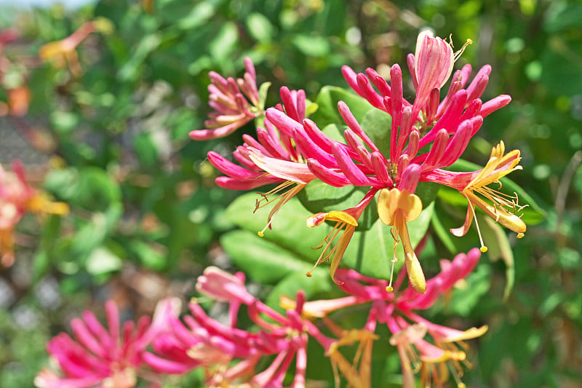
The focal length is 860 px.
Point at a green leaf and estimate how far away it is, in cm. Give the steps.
Pixel: (281, 224)
Edge pixels: (230, 204), (319, 243)
Span in the image = √((319 - 230)² + (243 - 204)²) = 97 px
Actual span ≈ 2.9 cm
Distance from the camera = focal length · actual span / span in the image = 860 · 2.9 / 97 = 25.7 cm
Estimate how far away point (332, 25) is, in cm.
37.4
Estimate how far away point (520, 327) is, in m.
0.351
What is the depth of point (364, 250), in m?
0.232
